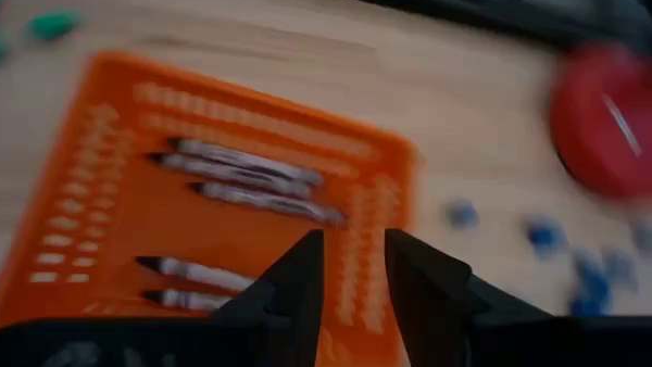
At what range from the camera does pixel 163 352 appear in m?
0.034

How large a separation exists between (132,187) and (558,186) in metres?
0.312

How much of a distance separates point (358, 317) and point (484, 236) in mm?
127

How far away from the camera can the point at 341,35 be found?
25.2 cm

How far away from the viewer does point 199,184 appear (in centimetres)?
19.1

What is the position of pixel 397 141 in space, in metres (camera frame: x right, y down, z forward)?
(0.035, -0.021, 0.176)

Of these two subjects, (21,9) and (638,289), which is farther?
(638,289)

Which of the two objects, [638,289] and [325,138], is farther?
[638,289]

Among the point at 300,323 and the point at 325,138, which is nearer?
the point at 300,323

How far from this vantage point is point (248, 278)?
0.188 meters

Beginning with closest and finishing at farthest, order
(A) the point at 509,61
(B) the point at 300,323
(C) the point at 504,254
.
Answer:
(B) the point at 300,323 < (C) the point at 504,254 < (A) the point at 509,61

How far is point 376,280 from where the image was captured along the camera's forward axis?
0.175 m

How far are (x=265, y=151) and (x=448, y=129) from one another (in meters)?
0.144

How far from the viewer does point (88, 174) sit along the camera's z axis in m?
0.149

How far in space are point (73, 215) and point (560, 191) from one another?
0.331 m

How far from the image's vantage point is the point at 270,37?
0.762 ft

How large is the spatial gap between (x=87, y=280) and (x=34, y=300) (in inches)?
1.44

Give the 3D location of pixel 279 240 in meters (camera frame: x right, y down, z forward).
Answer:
(-0.026, 0.032, 0.200)

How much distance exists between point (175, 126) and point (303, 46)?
0.106 meters

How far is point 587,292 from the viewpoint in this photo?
0.271 meters

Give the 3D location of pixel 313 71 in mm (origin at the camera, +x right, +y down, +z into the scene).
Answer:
(-8, -76, 237)

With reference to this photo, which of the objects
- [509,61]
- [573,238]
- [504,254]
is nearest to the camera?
[504,254]

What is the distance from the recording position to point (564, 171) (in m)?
0.296
